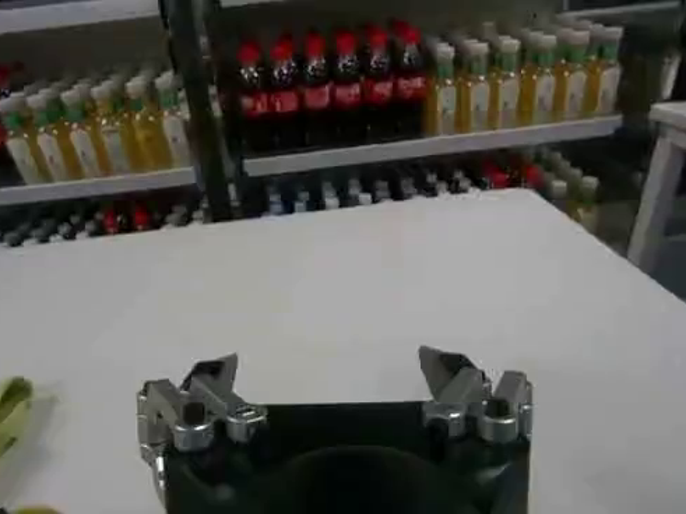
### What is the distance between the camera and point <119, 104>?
102.7 cm

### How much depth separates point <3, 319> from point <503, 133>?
62.6 cm

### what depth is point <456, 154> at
130.0 cm

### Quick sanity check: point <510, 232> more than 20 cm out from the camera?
Yes

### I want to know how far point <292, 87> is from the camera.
103.0 cm

